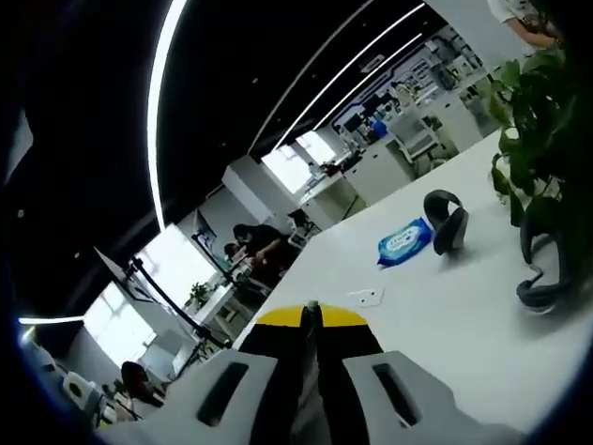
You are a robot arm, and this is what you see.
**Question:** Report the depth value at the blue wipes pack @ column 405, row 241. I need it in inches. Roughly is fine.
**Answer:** 19 inches.

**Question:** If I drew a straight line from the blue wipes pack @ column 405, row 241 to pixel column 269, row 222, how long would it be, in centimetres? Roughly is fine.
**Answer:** 405 centimetres.

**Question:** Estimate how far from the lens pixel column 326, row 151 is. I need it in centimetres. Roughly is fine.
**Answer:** 546 centimetres.

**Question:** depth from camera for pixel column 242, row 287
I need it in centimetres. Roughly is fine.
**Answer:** 229 centimetres.

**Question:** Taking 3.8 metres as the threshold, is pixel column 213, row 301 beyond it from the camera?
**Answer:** No.

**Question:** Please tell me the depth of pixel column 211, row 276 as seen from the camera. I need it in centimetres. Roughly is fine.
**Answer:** 412 centimetres.

